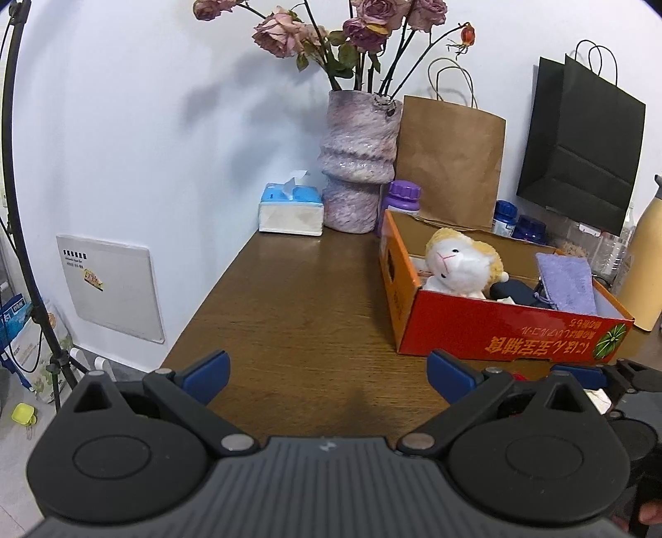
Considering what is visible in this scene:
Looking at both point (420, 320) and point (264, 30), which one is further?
point (264, 30)

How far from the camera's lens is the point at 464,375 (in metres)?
0.101

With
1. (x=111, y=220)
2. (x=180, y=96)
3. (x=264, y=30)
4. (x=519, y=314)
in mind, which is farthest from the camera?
(x=111, y=220)

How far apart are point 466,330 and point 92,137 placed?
891 mm

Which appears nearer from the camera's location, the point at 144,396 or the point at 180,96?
the point at 144,396

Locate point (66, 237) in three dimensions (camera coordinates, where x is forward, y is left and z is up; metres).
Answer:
(0.697, 0.815, 0.119)

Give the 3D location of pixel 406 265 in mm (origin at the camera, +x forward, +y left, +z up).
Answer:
(270, -69, 9)

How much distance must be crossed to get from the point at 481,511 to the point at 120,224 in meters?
0.880

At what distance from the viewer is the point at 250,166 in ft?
1.955

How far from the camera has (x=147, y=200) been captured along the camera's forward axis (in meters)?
0.641

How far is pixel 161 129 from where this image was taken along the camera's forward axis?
0.560 metres

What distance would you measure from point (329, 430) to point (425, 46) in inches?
24.68

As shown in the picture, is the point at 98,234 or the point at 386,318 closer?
the point at 386,318

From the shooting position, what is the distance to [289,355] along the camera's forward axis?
0.255 meters

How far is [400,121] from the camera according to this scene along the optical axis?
0.463 metres

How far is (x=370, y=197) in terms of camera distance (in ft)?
1.645

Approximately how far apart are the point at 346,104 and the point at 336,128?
0.041 metres

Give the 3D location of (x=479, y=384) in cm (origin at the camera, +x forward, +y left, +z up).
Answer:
(9.2, -5.1, -3.7)

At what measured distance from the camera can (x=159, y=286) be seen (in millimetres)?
755

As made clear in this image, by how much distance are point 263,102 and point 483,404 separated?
0.618 metres

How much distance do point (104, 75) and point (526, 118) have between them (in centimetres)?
97.9

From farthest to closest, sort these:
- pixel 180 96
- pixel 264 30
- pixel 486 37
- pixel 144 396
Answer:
pixel 180 96 → pixel 486 37 → pixel 264 30 → pixel 144 396

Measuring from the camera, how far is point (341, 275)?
38.9cm
